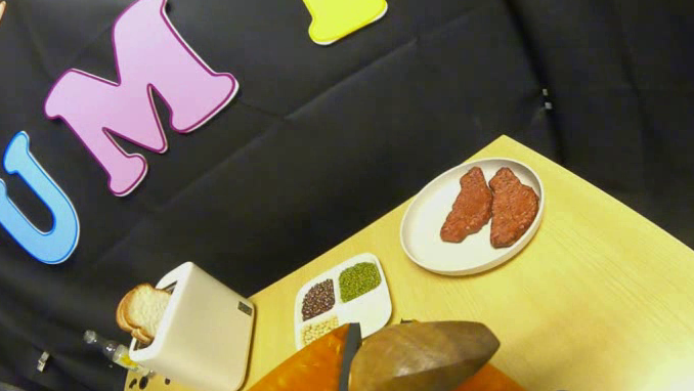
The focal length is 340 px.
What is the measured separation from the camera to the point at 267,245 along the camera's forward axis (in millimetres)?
668

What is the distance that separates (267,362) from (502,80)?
789 mm

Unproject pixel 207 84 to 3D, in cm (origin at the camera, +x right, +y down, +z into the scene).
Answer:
(-25.2, -21.7, 51.6)

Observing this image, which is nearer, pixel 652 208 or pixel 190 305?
pixel 190 305

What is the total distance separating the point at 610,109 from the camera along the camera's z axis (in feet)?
1.726

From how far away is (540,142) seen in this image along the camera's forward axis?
754 mm

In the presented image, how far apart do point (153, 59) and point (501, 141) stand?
25.32 inches

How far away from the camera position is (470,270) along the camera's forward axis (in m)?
0.343

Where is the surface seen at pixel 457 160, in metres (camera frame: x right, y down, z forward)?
(0.244, -0.088, 0.702)

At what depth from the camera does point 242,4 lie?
472 millimetres

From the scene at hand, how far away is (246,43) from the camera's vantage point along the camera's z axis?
19.87 inches

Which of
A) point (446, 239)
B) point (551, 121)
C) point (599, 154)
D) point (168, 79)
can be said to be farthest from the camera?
point (551, 121)

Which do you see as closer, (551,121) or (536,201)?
(536,201)

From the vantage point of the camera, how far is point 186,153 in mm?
552

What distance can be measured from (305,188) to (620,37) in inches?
28.72

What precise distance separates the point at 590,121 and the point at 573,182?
0.399 metres

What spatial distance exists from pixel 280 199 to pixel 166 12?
46.9 cm

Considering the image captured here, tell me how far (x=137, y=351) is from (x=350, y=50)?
67.6 centimetres

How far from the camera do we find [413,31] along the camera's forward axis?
1.834 ft

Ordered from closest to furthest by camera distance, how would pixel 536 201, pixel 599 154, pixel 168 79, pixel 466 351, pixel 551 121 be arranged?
pixel 466 351, pixel 536 201, pixel 168 79, pixel 599 154, pixel 551 121

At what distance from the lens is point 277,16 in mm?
499

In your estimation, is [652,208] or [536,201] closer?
[536,201]

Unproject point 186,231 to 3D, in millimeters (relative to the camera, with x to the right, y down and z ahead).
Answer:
(-326, 86, 610)
